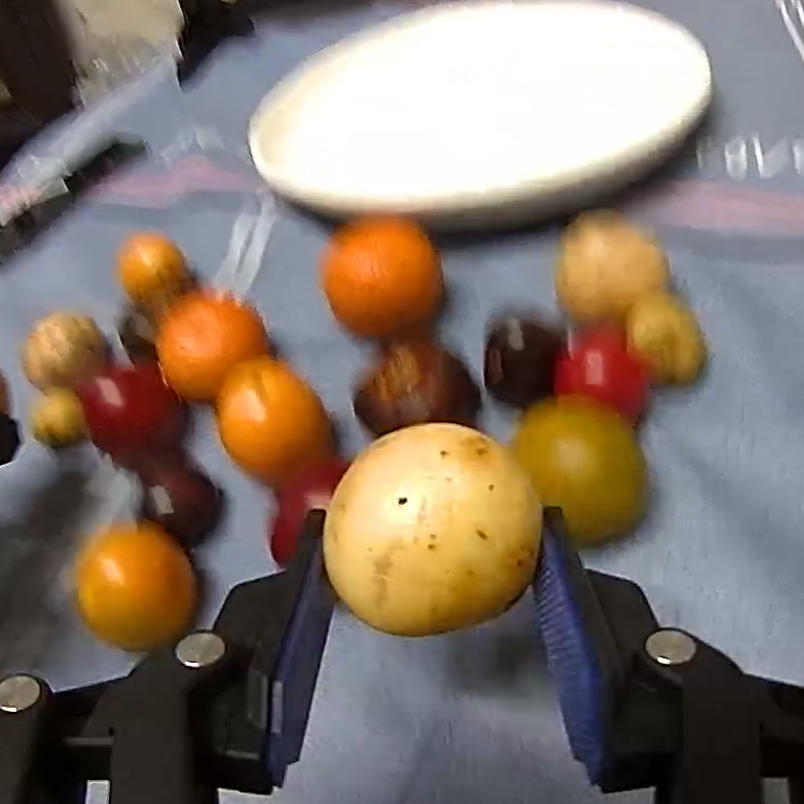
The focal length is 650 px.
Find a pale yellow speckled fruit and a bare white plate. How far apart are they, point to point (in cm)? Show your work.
Pale yellow speckled fruit: at (436, 550), depth ≈ 9.4 cm
Bare white plate: at (477, 110), depth ≈ 35.4 cm
Difference across the image ≈ 17.7 cm
Depth difference = 35.4 − 9.4 = 26.0 cm
Total distance = √(difference across the image² + depth difference²) = √(17.7² + 26.0²) = 31.5 cm
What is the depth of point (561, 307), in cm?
22.7
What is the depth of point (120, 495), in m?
0.23
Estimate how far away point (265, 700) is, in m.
0.07
